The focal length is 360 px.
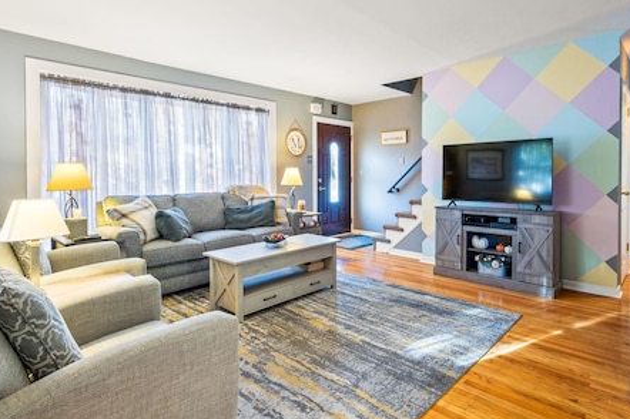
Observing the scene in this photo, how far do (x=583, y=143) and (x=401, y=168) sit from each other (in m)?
3.04

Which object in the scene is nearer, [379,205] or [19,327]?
[19,327]

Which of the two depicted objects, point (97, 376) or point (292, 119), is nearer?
point (97, 376)

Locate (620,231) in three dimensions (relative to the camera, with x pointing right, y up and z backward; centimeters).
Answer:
(299, -20, -346)

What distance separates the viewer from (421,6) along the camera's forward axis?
2.73 metres

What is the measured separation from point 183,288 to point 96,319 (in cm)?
195

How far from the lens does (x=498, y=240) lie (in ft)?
12.9

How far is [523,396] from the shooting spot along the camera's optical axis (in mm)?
2003

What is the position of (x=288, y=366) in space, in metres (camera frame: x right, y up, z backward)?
(-0.15, -0.95, -2.32)

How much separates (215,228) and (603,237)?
4150 millimetres

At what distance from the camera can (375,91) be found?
5862 mm

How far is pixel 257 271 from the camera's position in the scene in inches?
119

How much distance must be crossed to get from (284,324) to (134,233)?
1.63m

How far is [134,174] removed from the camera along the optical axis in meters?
4.28

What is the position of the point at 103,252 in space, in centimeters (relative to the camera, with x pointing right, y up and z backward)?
(-154, -30, -276)

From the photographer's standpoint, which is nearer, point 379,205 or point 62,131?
point 62,131

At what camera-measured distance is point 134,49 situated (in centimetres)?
383

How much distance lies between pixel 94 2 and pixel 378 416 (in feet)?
11.2

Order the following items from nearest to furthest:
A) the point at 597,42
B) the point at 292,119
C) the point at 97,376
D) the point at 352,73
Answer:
the point at 97,376
the point at 597,42
the point at 352,73
the point at 292,119

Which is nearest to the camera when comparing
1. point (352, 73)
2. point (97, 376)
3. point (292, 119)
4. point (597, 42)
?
point (97, 376)

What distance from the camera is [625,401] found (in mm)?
1943

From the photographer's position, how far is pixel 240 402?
79.1 inches

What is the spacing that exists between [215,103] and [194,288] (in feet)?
8.11
